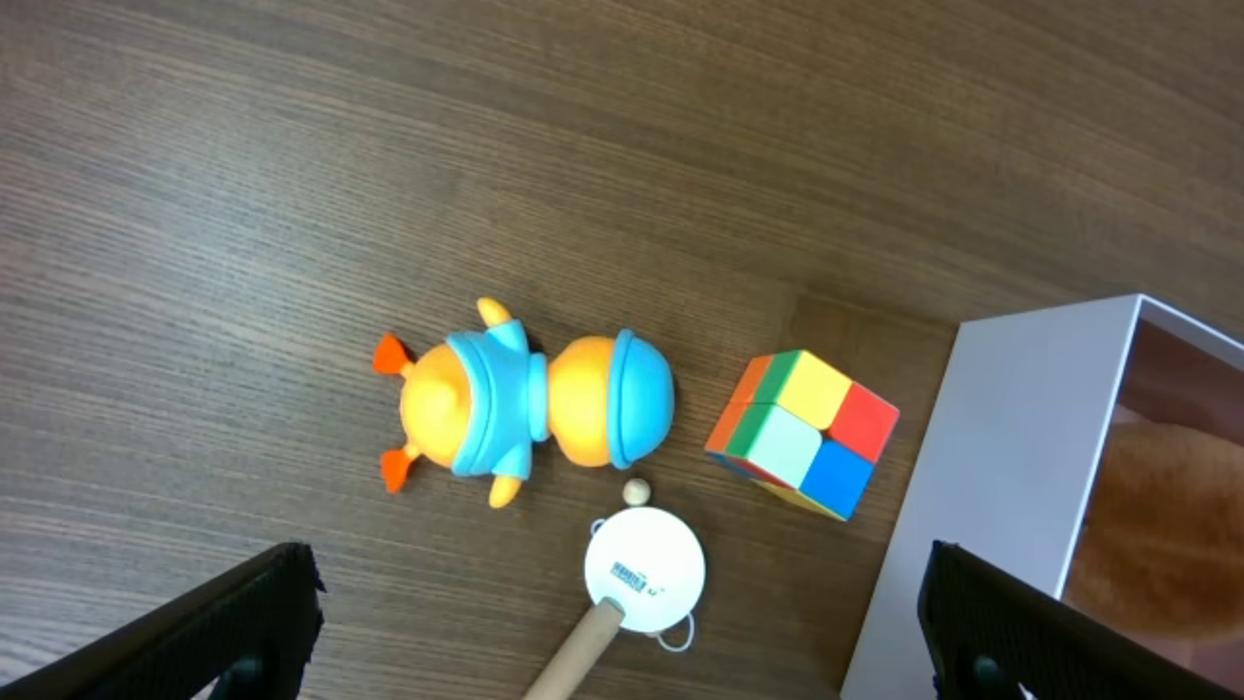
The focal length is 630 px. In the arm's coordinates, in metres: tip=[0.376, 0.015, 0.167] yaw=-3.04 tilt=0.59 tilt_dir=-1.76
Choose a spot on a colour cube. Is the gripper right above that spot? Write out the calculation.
Colour cube: at (803, 432)
Where the gripper would land: (540, 471)
Gap right in the picture: about 0.096 m
Gap up in the picture: about 0.018 m
Picture right, in the arm's axes = (cos(yaw), sin(yaw)) = (cos(-3.04), sin(-3.04)) = (-0.995, -0.101)
Picture up, in the arm's axes = (-sin(yaw), cos(yaw)) = (0.101, -0.995)
Move = gap right * picture right + gap up * picture up = 0.096 * (-0.995, -0.101) + 0.018 * (0.101, -0.995) = (-0.094, -0.028) m
Goal = tip + move = (0.376, 0.015) + (-0.094, -0.028) = (0.282, -0.013) m
Distance to move = sqrt((-0.094)^2 + (-0.028)^2) = 0.098 m
Lined up (within 0.02 m)? 0.098 >= 0.02, so no
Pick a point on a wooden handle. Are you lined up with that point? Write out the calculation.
Wooden handle: at (576, 654)
Where the gripper would land: (540, 471)
Gap right in the picture: about 0.015 m
Gap up in the picture: about -0.072 m
Picture right, in the arm's axes = (cos(yaw), sin(yaw)) = (cos(-3.04), sin(-3.04)) = (-0.995, -0.101)
Picture up, in the arm's axes = (-sin(yaw), cos(yaw)) = (0.101, -0.995)
Move = gap right * picture right + gap up * picture up = 0.015 * (-0.995, -0.101) + (-0.072) * (0.101, -0.995) = (-0.022, 0.070) m
Goal = tip + move = (0.376, 0.015) + (-0.022, 0.070) = (0.354, 0.085) m
Distance to move = sqrt((-0.022)^2 + 0.070^2) = 0.073 m
Lined up (within 0.02 m)? 0.073 >= 0.02, so no
